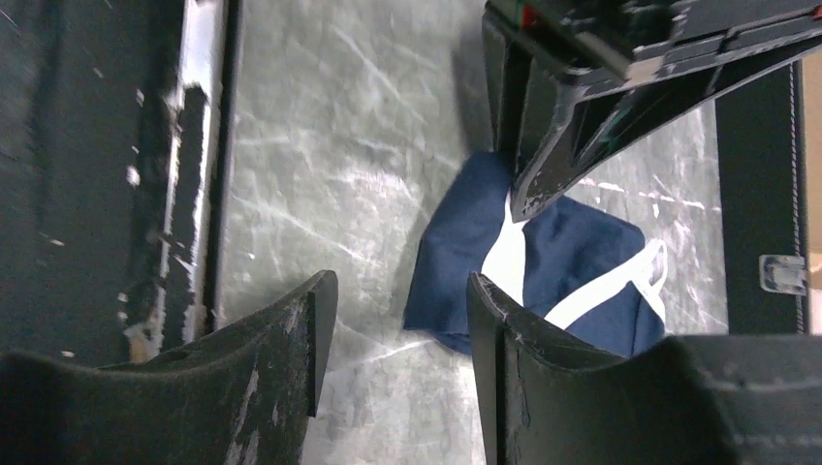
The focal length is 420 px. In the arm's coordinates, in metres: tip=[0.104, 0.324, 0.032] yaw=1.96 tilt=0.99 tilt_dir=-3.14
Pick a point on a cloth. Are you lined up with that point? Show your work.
Cloth: at (581, 241)
Going straight down, the gripper lands at: (375, 277)
Error right in the image ≈ 0.110 m
Error up in the image ≈ 0.014 m
Image right, in the arm's axes = (cos(yaw), sin(yaw)) = (cos(1.96), sin(1.96)) = (-0.379, 0.925)
Image up, in the arm's axes = (-sin(yaw), cos(yaw)) = (-0.925, -0.379)
Move = error right × image right + error up × image up = 0.110 × (-0.379, 0.925) + 0.014 × (-0.925, -0.379) = (-0.055, 0.096) m
Target = tip + move = (0.104, 0.324) + (-0.055, 0.096) = (0.049, 0.420) m
Length of the move = √((-0.055)² + 0.096²) = 0.111 m
Lined up (within 0.02 m)? 0.111 ≥ 0.02, so no
